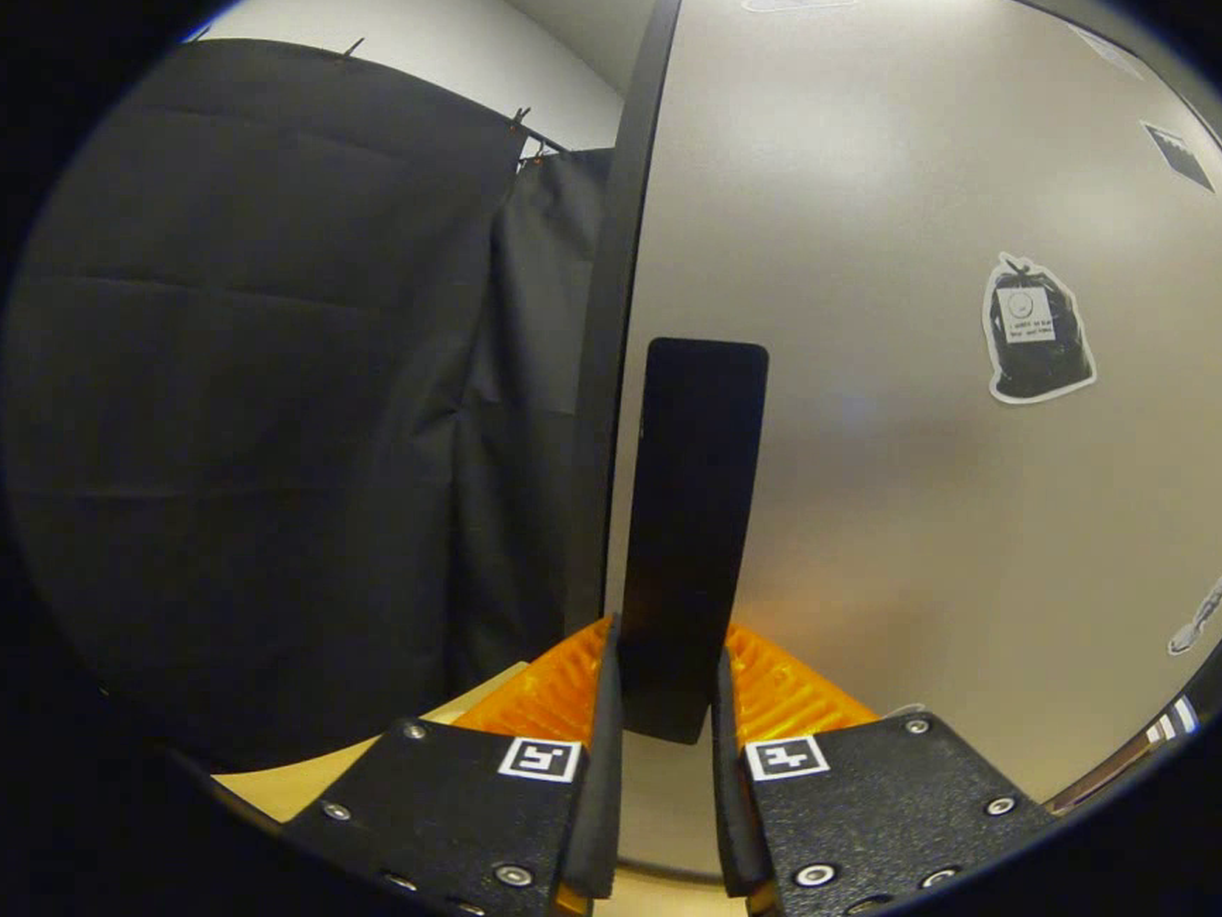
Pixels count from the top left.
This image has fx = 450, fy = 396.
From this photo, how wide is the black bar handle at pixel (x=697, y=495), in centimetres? 3 cm.
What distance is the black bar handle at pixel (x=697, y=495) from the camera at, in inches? 5 in.
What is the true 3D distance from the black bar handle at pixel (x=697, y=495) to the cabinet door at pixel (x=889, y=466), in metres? 0.07 m.
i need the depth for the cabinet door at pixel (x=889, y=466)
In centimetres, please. 14 cm.
